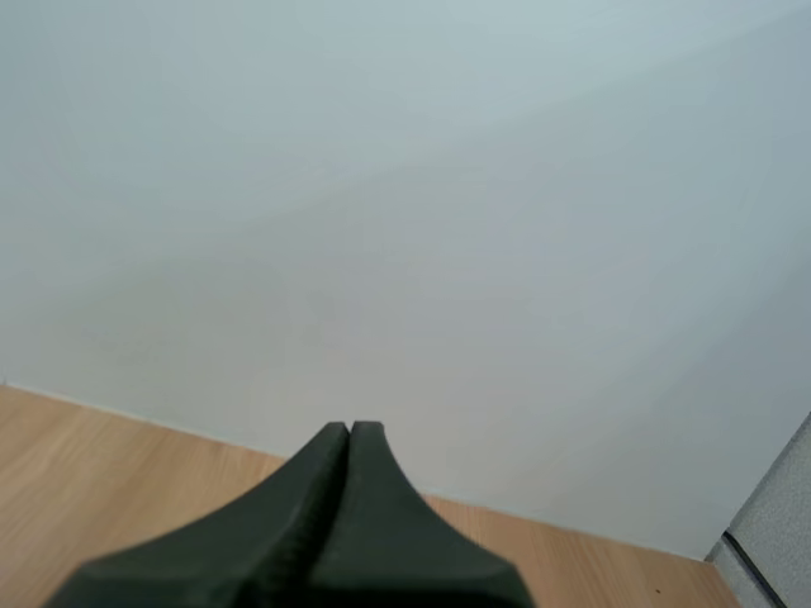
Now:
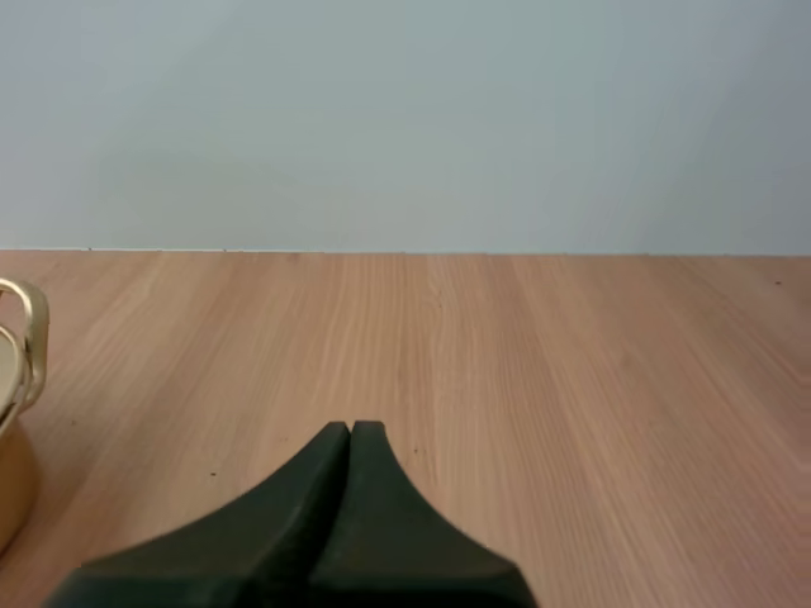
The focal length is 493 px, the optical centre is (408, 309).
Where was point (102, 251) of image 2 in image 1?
[17, 388]
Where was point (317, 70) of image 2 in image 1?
[289, 301]
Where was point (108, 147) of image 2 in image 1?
[63, 303]
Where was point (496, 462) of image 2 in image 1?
out of view
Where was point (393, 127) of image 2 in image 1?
[346, 363]
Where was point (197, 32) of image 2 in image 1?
[188, 241]
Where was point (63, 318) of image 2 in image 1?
out of view
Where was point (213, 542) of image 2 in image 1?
on the gripper
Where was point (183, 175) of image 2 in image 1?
[130, 346]
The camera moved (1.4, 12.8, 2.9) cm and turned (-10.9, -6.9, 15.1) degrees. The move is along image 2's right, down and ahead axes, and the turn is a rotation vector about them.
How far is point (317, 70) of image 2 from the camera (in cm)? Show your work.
Match in image 1: (289, 301)
Lens distortion: small
Without the rotation = (289, 301) rotated by (10.9, 6.9, -15.1) degrees = (338, 232)
Disparity in y = 232 − 70 = 162 px
Pixels from centre = 232 − 309 = -77 px
Depth = (focal length × move down − pixels from centre × move ahead) / disparity = (493 × 12.8 − (-77) × 2.9) / 162 = (6310.4 − (-223.3)) / 162 = 6533.7 / 162 = 40.3 cm
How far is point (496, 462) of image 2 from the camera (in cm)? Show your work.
Match in image 1: out of view, so can't triangulate
Estimated depth ≈ 27.7 cm
